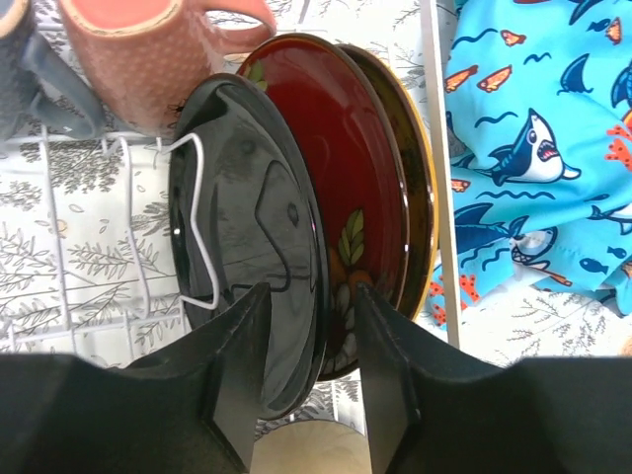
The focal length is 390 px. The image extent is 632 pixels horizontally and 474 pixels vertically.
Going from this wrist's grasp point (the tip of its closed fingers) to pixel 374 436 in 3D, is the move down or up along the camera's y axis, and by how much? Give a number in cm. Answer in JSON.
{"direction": "down", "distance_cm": 3.1}

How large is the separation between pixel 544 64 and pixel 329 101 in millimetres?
185

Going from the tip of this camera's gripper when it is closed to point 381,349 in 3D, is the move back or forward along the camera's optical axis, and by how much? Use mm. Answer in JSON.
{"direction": "back", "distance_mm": 61}

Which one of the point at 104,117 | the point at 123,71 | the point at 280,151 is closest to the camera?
the point at 280,151

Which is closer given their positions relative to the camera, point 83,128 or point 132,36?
point 132,36

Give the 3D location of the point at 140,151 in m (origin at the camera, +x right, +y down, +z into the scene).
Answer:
(-0.112, -0.057, 0.245)

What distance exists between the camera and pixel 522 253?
0.28m

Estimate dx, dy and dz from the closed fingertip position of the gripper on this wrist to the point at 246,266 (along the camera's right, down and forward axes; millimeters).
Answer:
(-28, -9, 14)

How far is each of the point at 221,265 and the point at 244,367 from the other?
0.09 m

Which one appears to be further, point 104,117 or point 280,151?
point 104,117

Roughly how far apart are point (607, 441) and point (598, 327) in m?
0.37

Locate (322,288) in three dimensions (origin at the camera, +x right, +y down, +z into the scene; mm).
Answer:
(2, 15, 119)

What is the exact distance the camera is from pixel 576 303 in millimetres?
321

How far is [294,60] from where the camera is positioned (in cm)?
16.2

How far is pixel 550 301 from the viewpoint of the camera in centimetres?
31.5

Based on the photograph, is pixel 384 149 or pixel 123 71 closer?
pixel 384 149

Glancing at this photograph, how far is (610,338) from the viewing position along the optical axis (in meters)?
0.33

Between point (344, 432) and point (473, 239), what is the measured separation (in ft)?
0.50

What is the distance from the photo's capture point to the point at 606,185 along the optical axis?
0.25 metres

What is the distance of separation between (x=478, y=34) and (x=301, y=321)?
0.675ft

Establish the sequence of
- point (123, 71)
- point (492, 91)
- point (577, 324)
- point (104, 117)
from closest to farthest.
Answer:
point (123, 71), point (104, 117), point (492, 91), point (577, 324)

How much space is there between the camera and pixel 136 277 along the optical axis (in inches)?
9.73

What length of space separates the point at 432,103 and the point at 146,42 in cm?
11.7

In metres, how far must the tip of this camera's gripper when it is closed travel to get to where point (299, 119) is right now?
0.07

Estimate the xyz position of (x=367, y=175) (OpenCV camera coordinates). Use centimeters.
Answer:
(1.9, -2.4, 14.0)

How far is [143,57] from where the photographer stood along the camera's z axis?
0.491 feet

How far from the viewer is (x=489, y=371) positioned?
6.7cm
